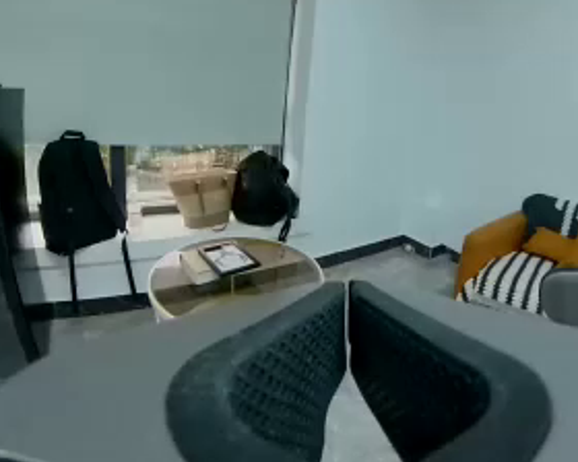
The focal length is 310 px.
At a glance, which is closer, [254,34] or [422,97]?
[254,34]

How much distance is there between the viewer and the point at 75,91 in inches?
51.22

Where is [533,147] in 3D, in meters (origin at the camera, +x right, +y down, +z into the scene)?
(1.488, -0.425, 1.517)

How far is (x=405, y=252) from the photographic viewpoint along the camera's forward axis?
235.8cm

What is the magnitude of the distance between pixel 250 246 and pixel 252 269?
1.147 ft

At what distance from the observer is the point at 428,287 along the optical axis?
76.48 inches

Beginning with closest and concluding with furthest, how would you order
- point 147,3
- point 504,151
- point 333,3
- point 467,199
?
point 147,3
point 333,3
point 504,151
point 467,199

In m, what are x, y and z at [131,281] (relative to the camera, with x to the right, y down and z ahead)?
(-0.778, 0.276, 1.578)

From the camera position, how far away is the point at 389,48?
1709 mm

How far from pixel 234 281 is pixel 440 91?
187.6 cm

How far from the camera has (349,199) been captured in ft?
6.615

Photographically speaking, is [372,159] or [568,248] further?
[372,159]

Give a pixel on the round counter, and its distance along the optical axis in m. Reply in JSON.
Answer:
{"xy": [287, 265], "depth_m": 1.389}

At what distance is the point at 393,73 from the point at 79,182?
190.6cm

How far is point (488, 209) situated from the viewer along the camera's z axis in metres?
1.882

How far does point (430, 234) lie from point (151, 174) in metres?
1.991

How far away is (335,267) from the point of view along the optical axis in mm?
2162

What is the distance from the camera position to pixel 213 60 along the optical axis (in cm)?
151.3
